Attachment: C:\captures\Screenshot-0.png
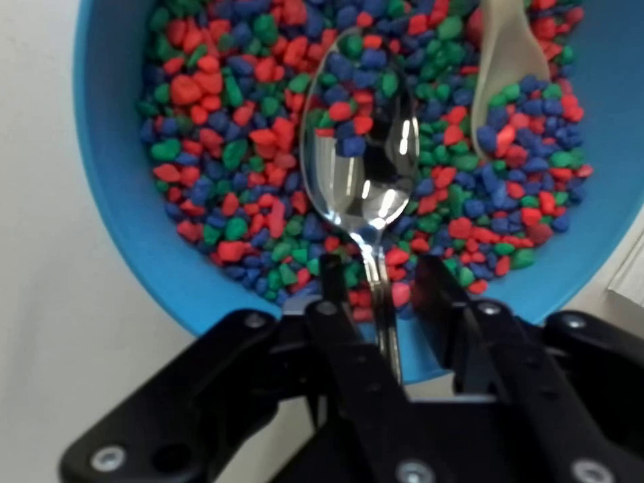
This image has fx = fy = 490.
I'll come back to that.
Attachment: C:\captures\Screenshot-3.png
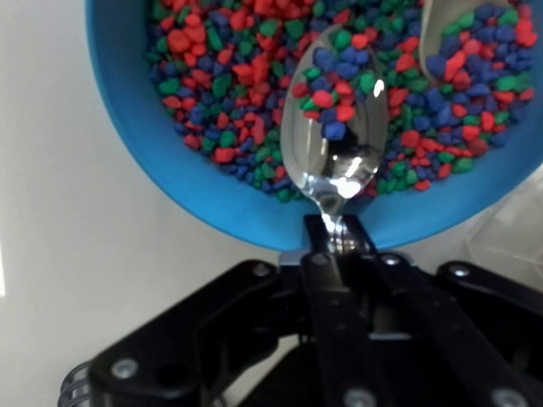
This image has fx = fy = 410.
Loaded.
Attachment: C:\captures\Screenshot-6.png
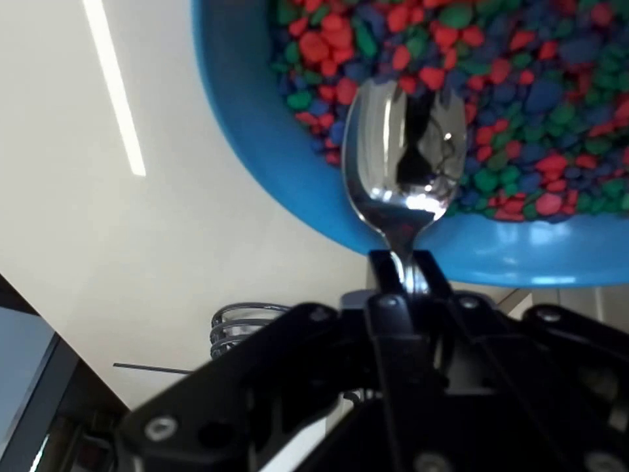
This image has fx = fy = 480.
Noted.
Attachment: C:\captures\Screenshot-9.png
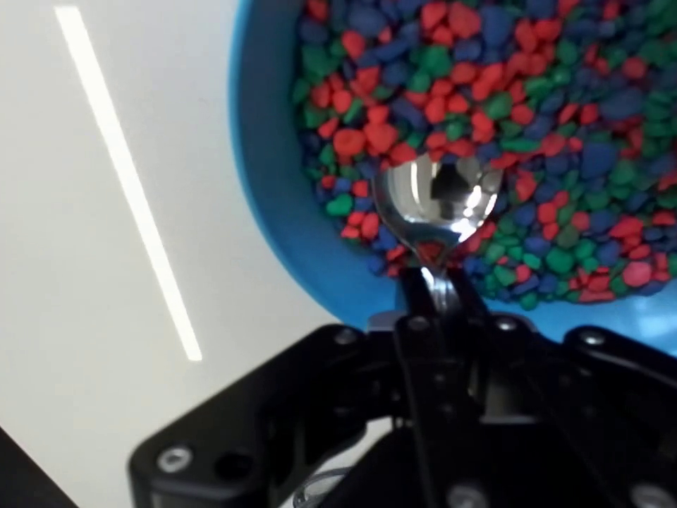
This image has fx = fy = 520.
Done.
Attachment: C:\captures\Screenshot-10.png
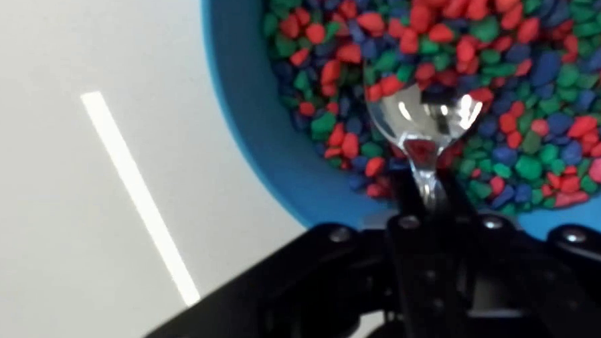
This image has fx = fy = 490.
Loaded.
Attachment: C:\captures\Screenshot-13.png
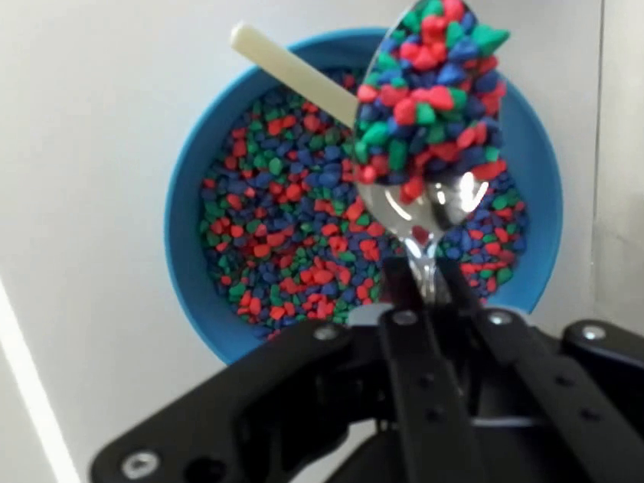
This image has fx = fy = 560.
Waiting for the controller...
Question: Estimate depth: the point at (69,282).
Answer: approx. 313 mm

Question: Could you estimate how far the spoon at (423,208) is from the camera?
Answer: approx. 156 mm

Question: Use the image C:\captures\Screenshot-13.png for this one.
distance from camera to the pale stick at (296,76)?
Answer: approx. 209 mm

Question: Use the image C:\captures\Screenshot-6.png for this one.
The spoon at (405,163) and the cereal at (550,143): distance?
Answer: approx. 49 mm

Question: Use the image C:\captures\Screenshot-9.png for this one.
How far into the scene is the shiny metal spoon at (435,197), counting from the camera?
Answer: approx. 160 mm

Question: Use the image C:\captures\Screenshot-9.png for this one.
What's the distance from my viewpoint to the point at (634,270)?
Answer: approx. 168 mm

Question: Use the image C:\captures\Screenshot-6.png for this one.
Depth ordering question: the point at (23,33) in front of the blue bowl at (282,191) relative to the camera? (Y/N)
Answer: N

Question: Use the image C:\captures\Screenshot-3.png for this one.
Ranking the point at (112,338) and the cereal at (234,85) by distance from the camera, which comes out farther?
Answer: the point at (112,338)

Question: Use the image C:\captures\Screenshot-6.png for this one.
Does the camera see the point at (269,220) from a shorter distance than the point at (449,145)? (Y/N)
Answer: N

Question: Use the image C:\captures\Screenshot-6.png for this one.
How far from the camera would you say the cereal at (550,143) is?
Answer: approx. 160 mm

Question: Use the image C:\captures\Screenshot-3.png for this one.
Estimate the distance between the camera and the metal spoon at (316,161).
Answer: approx. 166 mm

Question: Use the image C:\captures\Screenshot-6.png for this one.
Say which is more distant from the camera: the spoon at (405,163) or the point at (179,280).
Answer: the point at (179,280)

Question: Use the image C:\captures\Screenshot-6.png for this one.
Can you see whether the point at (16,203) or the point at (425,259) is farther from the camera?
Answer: the point at (16,203)

